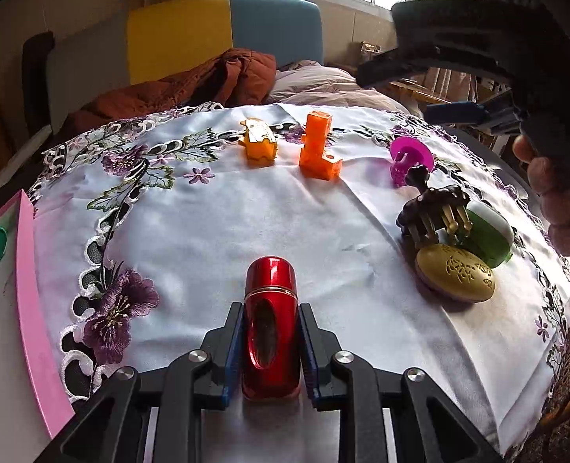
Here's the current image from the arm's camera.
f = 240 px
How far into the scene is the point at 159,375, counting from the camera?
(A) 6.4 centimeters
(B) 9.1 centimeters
A
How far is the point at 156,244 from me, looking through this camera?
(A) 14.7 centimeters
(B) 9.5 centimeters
A
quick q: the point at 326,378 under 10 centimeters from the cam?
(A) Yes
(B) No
A
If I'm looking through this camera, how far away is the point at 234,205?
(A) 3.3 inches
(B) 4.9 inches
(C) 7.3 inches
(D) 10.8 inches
C
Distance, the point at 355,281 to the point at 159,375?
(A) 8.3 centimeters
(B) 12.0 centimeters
B
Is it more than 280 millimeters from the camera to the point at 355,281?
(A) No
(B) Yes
A
